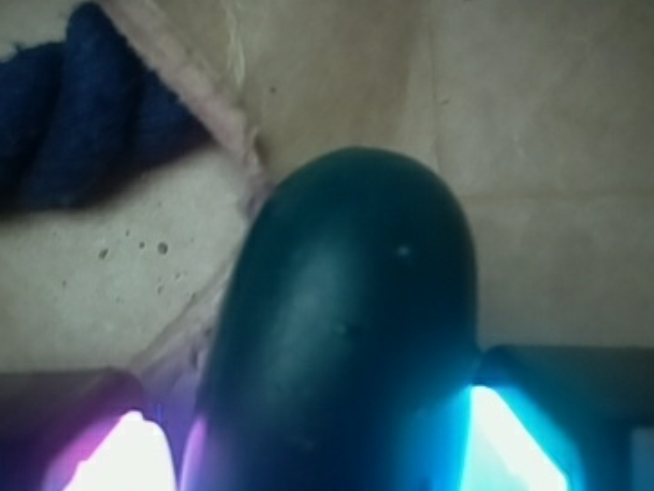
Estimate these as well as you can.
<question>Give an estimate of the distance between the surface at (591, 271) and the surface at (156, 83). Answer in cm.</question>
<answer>Roughly 5.3 cm</answer>
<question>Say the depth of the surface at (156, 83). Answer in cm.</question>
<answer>Roughly 6.2 cm</answer>
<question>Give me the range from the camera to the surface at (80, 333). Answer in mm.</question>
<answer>Roughly 69 mm</answer>
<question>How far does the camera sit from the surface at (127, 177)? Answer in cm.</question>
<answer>Roughly 7.1 cm</answer>
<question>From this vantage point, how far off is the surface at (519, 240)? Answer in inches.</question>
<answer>Roughly 2.8 in</answer>
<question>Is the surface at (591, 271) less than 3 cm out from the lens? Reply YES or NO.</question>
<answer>NO</answer>
